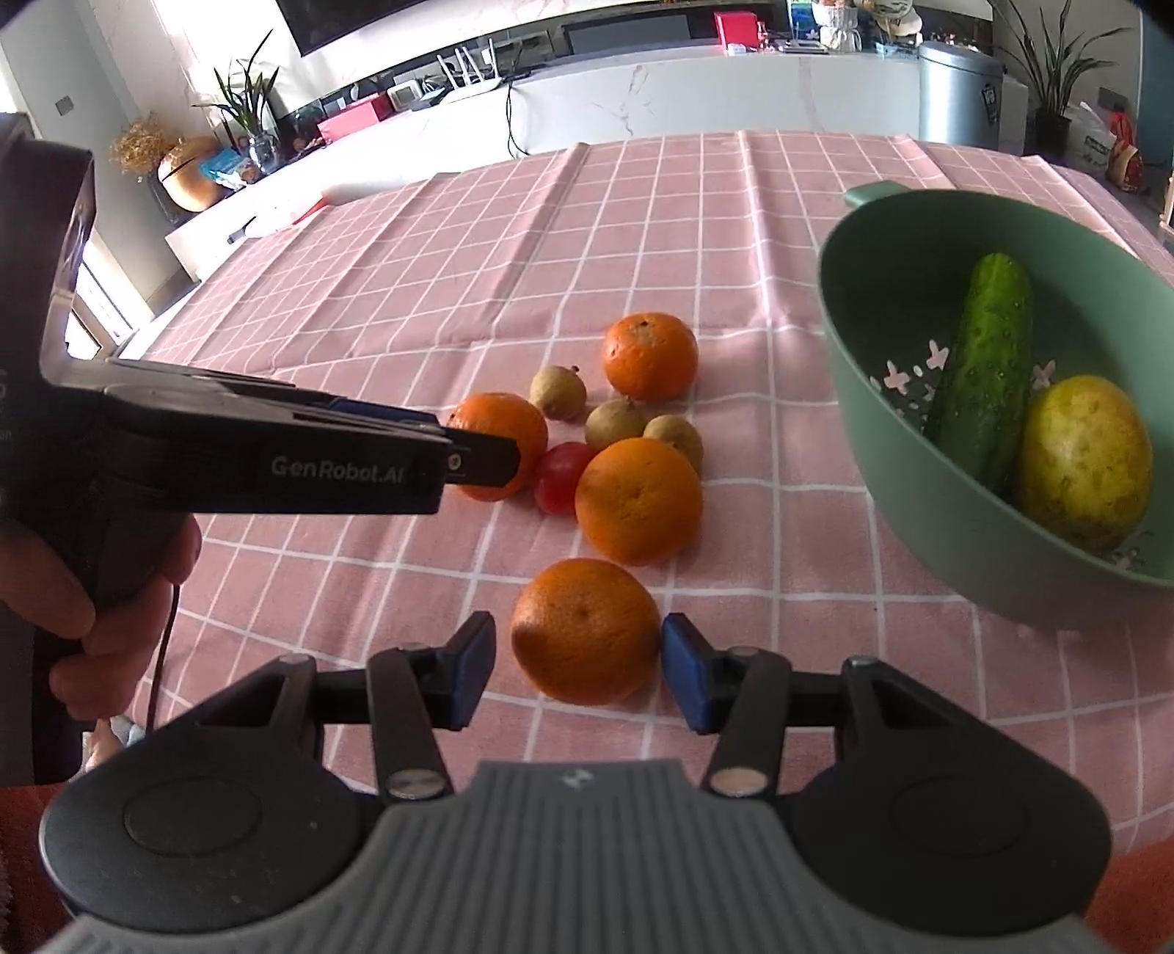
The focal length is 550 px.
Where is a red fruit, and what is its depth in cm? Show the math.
Pixel: (560, 468)
Opposite edges: (547, 513), (572, 442)
Span in pixels = √((572 − 547)² + (513 − 442)²) = 75 px
Physical span ≈ 3.0 cm
Depth = focal length × physical span ÷ span in pixels = 550 × 3.0 ÷ 75 = 22.0 cm
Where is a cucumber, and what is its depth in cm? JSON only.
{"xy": [980, 402], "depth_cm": 14.7}
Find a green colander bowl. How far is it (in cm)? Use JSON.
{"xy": [899, 263], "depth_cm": 19.1}
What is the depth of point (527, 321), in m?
0.309
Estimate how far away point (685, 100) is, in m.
1.298
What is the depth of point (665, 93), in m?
1.291
